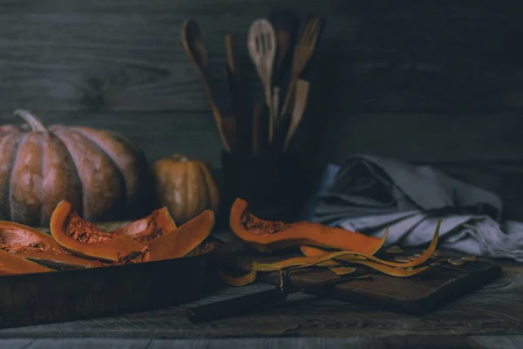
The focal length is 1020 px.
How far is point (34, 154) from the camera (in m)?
1.46
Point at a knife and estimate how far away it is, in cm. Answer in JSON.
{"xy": [261, 298], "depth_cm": 118.3}
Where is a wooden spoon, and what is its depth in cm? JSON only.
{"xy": [200, 67], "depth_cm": 162.1}
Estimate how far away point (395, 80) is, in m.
1.76
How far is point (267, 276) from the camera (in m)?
1.30
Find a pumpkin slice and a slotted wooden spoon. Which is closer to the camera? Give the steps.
Pumpkin slice: pixel (295, 233), depth ≈ 135.8 cm
Slotted wooden spoon: pixel (263, 60), depth ≈ 162.6 cm
Comparison: 135.8 < 162.6
Closer to the camera: pumpkin slice
